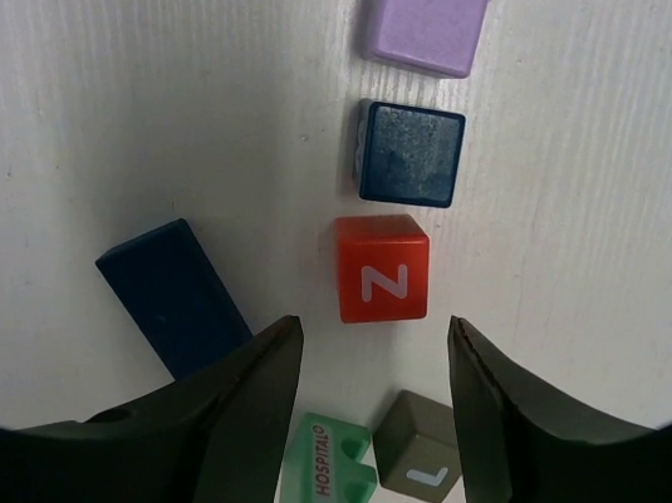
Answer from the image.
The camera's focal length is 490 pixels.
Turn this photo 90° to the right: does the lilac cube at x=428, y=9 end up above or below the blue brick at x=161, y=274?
below
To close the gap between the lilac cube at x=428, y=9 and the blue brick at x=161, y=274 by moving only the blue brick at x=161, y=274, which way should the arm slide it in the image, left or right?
right
